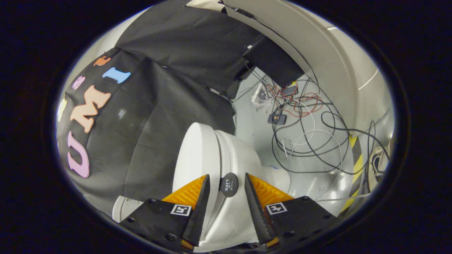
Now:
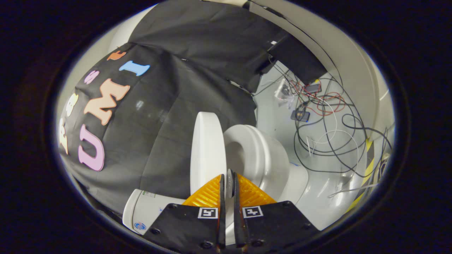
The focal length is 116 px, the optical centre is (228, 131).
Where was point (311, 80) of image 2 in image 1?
[288, 83]
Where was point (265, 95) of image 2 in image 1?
[243, 101]
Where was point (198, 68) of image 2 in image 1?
[177, 75]
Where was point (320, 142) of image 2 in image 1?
[299, 143]
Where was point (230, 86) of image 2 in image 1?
[209, 93]
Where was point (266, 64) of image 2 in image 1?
[244, 70]
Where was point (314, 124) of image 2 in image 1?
[291, 126]
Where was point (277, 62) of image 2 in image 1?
[255, 68]
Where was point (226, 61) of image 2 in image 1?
[205, 68]
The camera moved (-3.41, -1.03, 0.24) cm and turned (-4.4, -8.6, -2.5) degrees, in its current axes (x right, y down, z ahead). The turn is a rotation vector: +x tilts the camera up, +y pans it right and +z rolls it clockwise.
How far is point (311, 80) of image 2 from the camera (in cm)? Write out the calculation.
Same point in image 1: (288, 83)
Lens distortion: too large to triangulate
Estimated depth ≈ 47.6 cm
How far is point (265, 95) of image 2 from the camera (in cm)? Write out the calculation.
Same point in image 1: (243, 101)
Lens distortion: too large to triangulate
Estimated depth ≈ 102.4 cm
